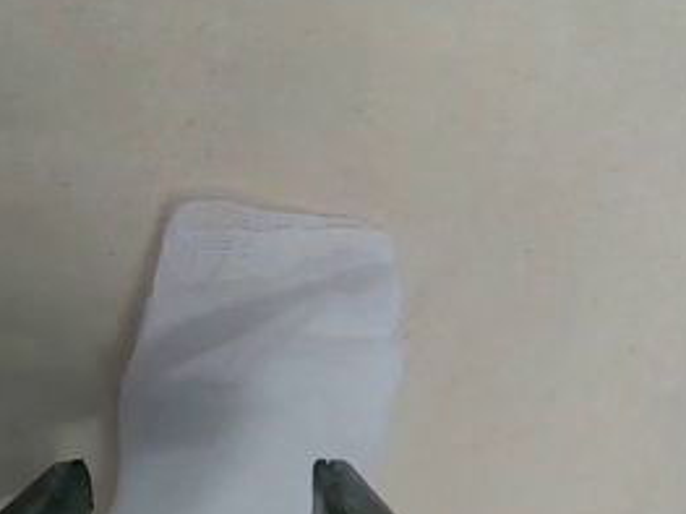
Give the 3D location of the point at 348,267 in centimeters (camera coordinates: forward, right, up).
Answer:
(17.0, 0.1, -0.2)

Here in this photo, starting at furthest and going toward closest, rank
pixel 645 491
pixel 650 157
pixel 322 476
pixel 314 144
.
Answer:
pixel 645 491
pixel 650 157
pixel 314 144
pixel 322 476

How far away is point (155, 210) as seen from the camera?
145 millimetres

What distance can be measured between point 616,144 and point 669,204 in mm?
24

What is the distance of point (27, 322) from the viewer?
0.139m

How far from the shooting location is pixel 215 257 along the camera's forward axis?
153 millimetres

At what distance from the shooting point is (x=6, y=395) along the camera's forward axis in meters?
0.141

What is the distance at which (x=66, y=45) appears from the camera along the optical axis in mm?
128

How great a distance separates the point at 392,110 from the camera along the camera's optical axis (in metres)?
0.163

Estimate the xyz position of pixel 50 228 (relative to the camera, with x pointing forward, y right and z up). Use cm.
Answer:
(13.6, -4.0, 0.4)

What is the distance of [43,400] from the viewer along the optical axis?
0.145 m

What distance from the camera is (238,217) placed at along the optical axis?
0.503 ft

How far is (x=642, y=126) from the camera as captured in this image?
0.198 m

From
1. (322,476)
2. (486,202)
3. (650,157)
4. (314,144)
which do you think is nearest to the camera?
(322,476)

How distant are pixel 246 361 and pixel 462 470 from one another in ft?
0.214

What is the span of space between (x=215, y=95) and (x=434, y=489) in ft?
0.328

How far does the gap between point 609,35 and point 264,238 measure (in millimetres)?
73

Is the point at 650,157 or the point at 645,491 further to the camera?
the point at 645,491

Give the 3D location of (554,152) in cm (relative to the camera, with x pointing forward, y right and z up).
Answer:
(18.7, 3.8, 1.9)

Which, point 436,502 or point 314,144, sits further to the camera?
point 436,502

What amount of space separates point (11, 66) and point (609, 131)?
4.45 inches

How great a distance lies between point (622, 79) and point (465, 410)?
0.069 m
